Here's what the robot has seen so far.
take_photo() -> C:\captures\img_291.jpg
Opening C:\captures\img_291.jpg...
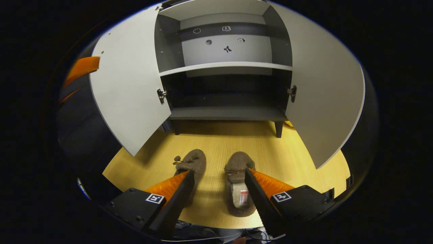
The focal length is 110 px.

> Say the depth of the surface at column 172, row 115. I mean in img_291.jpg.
~42.2 centimetres
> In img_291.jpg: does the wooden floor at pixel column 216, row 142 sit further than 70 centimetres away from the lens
No
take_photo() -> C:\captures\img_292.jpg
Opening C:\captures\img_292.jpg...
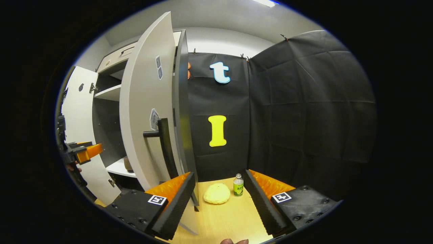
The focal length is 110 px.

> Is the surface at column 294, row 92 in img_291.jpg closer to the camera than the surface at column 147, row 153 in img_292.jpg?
No
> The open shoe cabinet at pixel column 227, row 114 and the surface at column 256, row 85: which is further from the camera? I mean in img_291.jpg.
The surface at column 256, row 85
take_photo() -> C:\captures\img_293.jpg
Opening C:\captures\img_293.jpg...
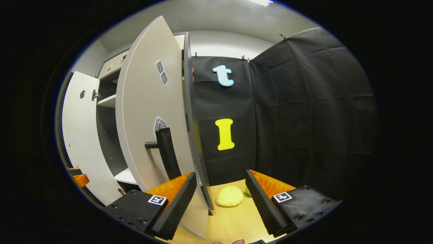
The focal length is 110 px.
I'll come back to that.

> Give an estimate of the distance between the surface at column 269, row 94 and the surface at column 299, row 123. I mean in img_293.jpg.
~38.3 centimetres
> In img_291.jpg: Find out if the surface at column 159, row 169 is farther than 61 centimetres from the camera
No
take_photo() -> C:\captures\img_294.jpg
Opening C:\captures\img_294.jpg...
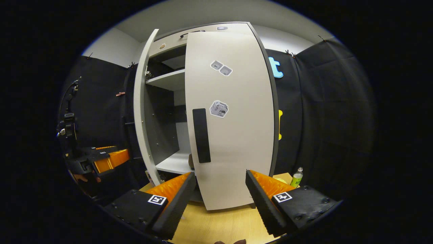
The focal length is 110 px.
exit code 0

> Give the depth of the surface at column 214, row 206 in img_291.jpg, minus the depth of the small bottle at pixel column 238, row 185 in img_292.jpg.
-32.5 centimetres
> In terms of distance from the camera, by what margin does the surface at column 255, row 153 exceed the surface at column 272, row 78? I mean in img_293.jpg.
~28.8 centimetres
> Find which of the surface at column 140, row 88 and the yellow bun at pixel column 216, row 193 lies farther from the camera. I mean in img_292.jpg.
The yellow bun at pixel column 216, row 193
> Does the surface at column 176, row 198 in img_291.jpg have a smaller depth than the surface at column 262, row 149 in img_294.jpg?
Yes
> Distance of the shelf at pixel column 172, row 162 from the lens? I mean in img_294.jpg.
~48.7 centimetres
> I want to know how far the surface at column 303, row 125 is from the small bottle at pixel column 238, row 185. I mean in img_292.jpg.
~56.9 centimetres
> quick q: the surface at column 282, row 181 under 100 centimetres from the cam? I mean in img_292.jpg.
Yes
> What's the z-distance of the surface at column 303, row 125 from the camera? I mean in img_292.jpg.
~51.7 centimetres
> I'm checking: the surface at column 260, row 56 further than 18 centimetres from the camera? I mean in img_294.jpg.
Yes
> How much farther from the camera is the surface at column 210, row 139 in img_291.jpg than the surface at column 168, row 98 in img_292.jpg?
18.3 centimetres
